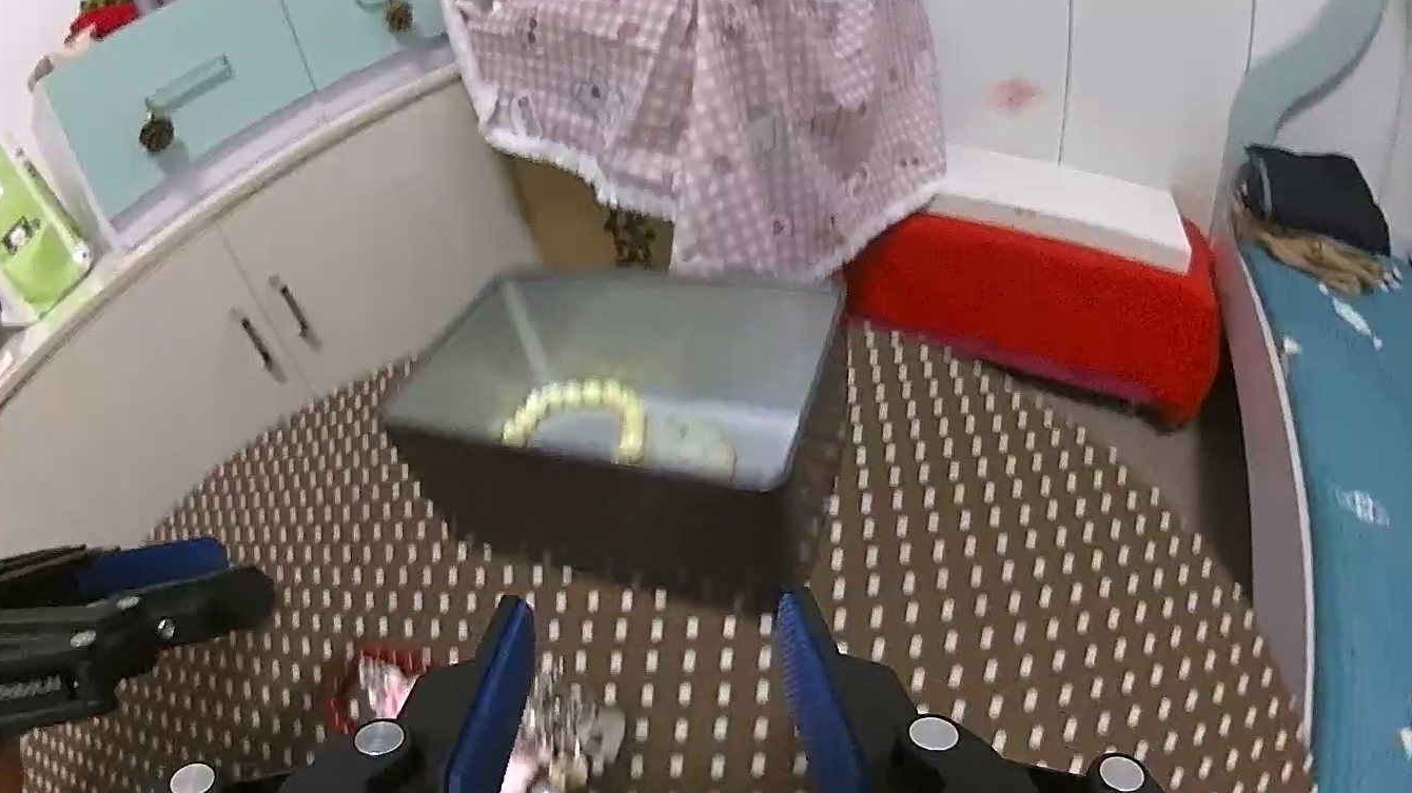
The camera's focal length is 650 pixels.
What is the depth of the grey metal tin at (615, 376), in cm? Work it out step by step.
Physical span ≈ 11.3 cm
Endpoints: (569, 566), (642, 271)
Span in pixels = sqrt((642 - 569)^2 + (566 - 271)^2) = 304 px
Distance from the camera = focal length * physical span / span in pixels = 650 * 11.3 / 304 = 24.2 cm
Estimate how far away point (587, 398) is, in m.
0.29
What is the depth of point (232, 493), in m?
0.31
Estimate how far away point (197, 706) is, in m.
0.22
